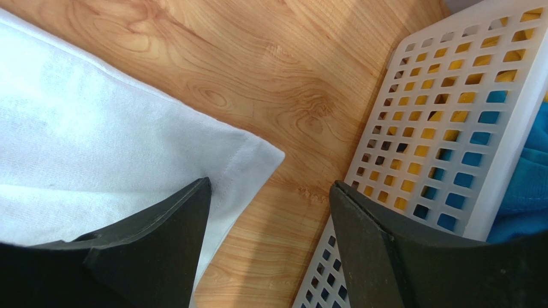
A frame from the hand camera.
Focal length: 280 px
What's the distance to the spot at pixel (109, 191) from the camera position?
The camera is 12.8 cm from the spot at pixel (109, 191).
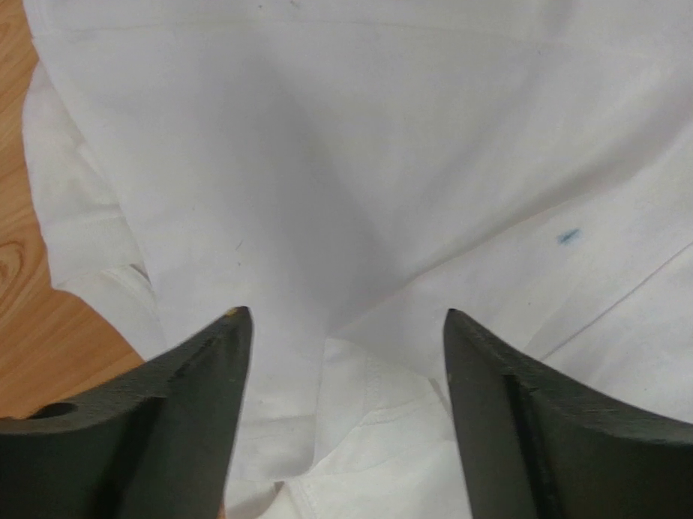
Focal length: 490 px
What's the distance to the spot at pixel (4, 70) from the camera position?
The camera is 21.5 cm from the spot at pixel (4, 70).
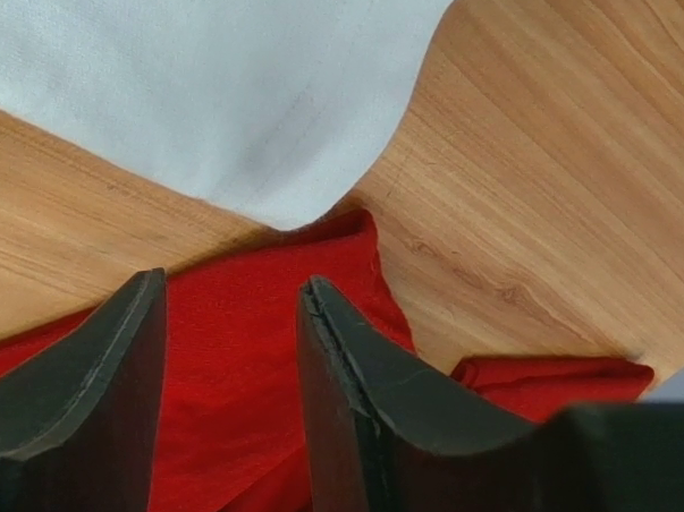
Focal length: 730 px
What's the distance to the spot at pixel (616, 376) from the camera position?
The camera is 33.5 cm from the spot at pixel (616, 376).
